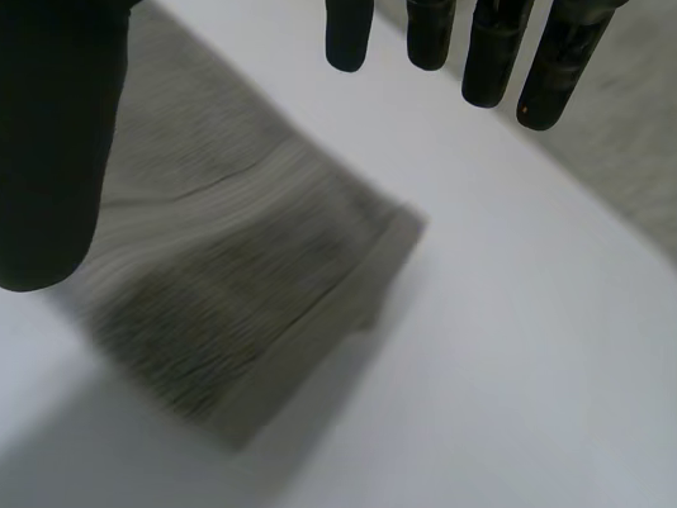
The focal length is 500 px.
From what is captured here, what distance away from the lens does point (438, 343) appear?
29.7 cm

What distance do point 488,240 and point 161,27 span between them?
302 mm

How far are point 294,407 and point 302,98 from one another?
0.267 meters

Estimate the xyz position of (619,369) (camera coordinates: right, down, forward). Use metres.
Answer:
(0.219, 0.090, 0.393)

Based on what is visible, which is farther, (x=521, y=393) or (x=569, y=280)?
(x=569, y=280)

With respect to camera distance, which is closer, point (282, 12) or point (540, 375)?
point (540, 375)

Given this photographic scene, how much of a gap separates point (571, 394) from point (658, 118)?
405 mm

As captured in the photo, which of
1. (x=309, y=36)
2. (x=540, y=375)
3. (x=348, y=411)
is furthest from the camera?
(x=309, y=36)

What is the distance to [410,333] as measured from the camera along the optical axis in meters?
0.290

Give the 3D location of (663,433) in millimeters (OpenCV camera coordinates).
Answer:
(238, 132, 370)

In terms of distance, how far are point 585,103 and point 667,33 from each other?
0.104m

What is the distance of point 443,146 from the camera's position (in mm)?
486

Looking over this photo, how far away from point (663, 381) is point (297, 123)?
0.369 m

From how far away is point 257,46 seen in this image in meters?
0.423

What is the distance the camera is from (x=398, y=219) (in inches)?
14.02

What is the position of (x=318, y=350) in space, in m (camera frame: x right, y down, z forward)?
(-0.010, 0.047, 0.249)

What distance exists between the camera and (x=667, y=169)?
1.940ft

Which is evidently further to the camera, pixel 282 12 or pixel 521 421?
pixel 282 12

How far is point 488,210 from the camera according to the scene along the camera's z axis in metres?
0.447

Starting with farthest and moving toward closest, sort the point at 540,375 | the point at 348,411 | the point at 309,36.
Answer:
the point at 309,36 > the point at 540,375 > the point at 348,411

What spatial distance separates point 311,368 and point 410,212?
0.173 meters

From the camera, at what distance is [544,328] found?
368 millimetres

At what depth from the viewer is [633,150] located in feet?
1.965
